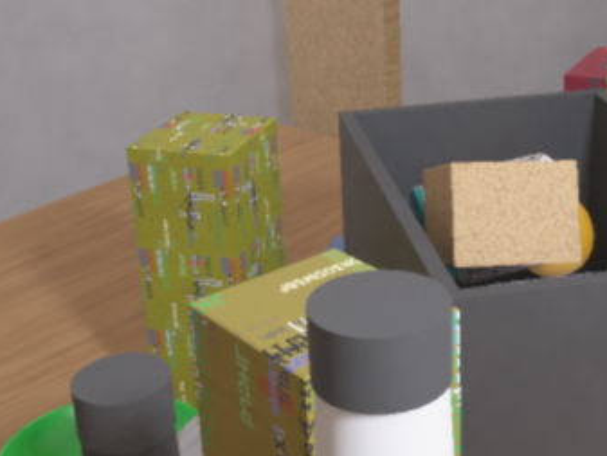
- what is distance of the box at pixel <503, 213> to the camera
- around 59.4 cm
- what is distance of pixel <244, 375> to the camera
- around 39.8 cm
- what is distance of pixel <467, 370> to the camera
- around 51.6 cm
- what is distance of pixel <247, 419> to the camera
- around 40.5 cm
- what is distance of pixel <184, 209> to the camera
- around 68.3 cm
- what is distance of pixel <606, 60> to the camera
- around 89.0 cm
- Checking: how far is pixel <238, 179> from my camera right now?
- around 67.4 cm
